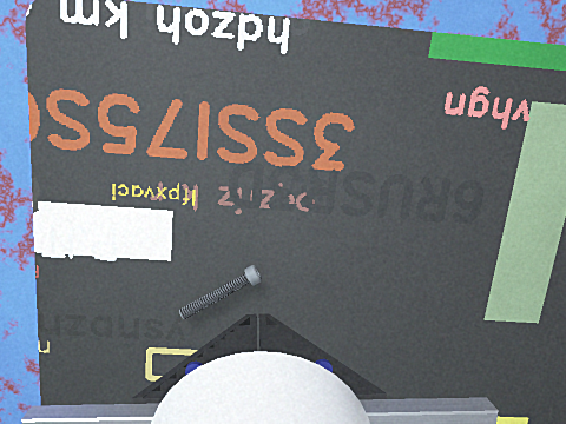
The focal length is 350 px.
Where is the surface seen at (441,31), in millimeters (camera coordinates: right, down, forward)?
(71, -82, 167)

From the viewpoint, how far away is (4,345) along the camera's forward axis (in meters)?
0.171

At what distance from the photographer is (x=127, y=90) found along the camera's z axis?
0.509 feet

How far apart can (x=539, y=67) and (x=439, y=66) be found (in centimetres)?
4.8

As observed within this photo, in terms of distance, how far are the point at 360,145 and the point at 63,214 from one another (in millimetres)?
146

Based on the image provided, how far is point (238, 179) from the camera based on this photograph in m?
0.169

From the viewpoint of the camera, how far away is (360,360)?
0.195 m

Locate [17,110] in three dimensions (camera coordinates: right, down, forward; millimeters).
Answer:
(-120, -46, 151)

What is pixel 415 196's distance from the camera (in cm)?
18.1

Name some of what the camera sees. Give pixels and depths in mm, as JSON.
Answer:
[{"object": "bolt", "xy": [222, 292], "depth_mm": 171}]

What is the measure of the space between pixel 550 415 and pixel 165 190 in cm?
24.9

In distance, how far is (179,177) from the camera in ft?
0.542

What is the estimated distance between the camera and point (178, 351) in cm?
18.2

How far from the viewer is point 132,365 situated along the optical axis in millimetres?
181

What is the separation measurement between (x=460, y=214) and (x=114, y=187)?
0.170m

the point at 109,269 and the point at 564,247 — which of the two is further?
the point at 564,247

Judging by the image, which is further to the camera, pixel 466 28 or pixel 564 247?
pixel 564 247
